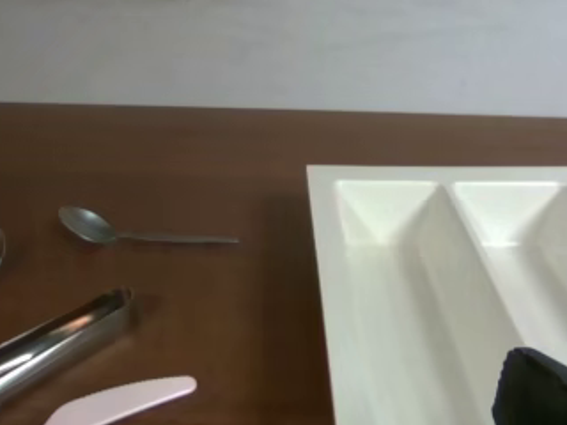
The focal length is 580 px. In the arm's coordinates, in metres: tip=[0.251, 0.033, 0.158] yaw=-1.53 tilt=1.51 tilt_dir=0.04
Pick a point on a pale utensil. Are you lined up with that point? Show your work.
Pale utensil: at (116, 402)
Spot straight below the gripper: below the picture
Error right in the picture ≈ -0.062 m
Error up in the picture ≈ 0.134 m
Picture right, in the arm's axes = (cos(yaw), sin(yaw)) = (cos(-1.53), sin(-1.53)) = (0.041, -0.999)
Picture up, in the arm's axes = (-sin(yaw), cos(yaw)) = (0.999, 0.041)
Move = error right * picture right + error up * picture up = -0.062 * (0.041, -0.999) + 0.134 * (0.999, 0.041) = (0.131, 0.067) m
New position = tip + move = (0.251, 0.033) + (0.131, 0.067) = (0.382, 0.100) m
Length of the move = sqrt(0.131^2 + 0.067^2) = 0.147 m
Lined up (within 0.02 m)? 0.147 >= 0.02, so no
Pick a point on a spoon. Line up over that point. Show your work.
Spoon: at (80, 220)
Spot straight below the gripper: below the picture
Error right in the picture ≈ -0.112 m
Error up in the picture ≈ 0.286 m
Picture right, in the arm's axes = (cos(yaw), sin(yaw)) = (cos(-1.53), sin(-1.53)) = (0.041, -0.999)
Picture up, in the arm's axes = (-sin(yaw), cos(yaw)) = (0.999, 0.041)
Move = error right * picture right + error up * picture up = -0.112 * (0.041, -0.999) + 0.286 * (0.999, 0.041) = (0.281, 0.124) m
New position = tip + move = (0.251, 0.033) + (0.281, 0.124) = (0.532, 0.157) m
Length of the move = sqrt(0.281^2 + 0.124^2) = 0.307 m
Lined up before moving (within 0.02 m)? 0.307 >= 0.02, so no
